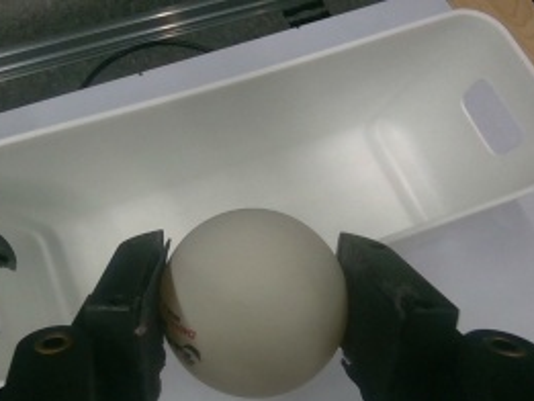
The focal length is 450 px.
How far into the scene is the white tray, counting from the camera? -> about 302 mm
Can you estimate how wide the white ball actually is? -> about 37 mm
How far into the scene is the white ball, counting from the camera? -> about 83 mm
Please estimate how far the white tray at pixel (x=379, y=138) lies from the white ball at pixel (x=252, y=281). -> about 258 mm
